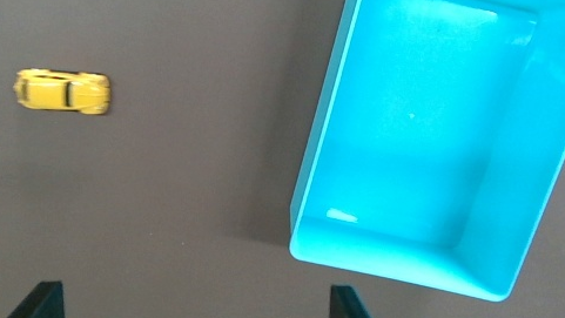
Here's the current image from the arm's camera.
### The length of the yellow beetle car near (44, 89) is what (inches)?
4.2

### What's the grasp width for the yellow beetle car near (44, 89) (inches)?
1.7

